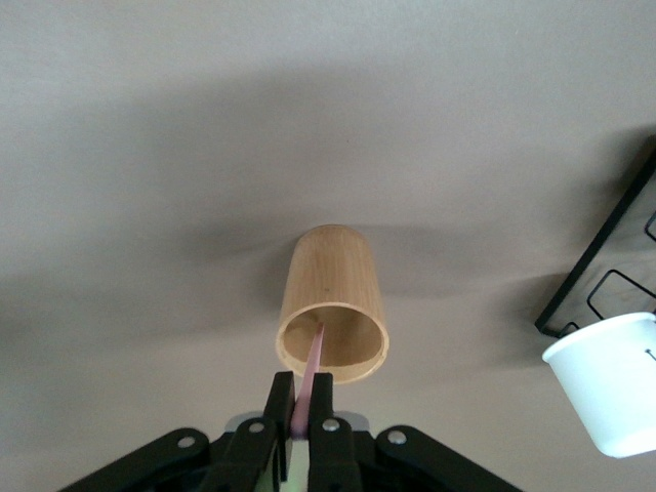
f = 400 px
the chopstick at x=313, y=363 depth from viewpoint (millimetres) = 200
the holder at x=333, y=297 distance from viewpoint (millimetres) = 274
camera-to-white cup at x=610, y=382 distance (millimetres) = 298
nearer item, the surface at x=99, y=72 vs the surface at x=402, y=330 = surface at x=99, y=72
